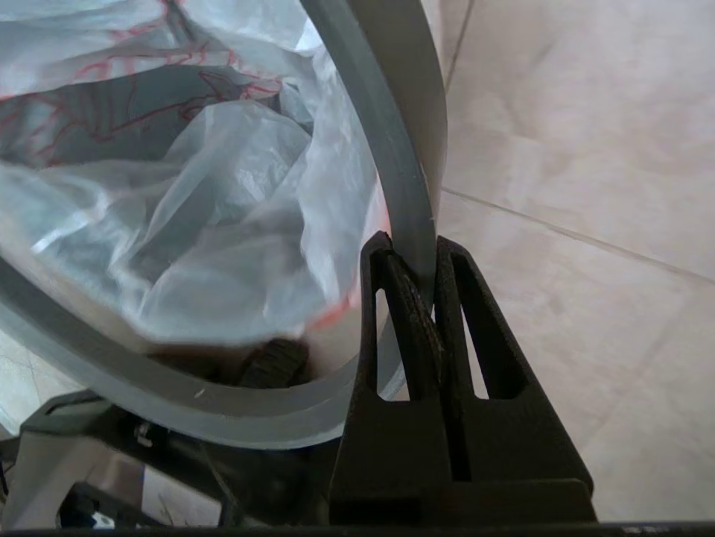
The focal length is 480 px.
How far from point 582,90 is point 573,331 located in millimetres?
258

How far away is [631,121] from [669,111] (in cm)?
2.9

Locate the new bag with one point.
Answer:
[206, 224]

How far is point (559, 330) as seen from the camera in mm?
524

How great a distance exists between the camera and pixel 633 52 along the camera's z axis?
0.369 metres

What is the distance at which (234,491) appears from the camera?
17.85 inches

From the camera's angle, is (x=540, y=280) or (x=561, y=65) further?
(x=540, y=280)

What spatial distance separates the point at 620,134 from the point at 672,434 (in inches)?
14.73

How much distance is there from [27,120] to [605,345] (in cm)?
54.1

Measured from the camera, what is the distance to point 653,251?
1.458 feet

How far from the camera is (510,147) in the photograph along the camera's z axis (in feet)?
1.451

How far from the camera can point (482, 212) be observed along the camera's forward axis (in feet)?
1.591

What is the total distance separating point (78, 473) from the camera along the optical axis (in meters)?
0.490

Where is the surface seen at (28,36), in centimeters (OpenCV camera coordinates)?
(-15.8, -11.1, 23.6)

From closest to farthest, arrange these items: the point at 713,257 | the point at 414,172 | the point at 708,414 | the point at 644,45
the point at 414,172, the point at 644,45, the point at 713,257, the point at 708,414

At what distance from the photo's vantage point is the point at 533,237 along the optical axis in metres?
0.479

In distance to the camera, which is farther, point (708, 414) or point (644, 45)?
point (708, 414)

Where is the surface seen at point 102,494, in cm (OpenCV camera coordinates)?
(-25.6, 22.6, 49.0)
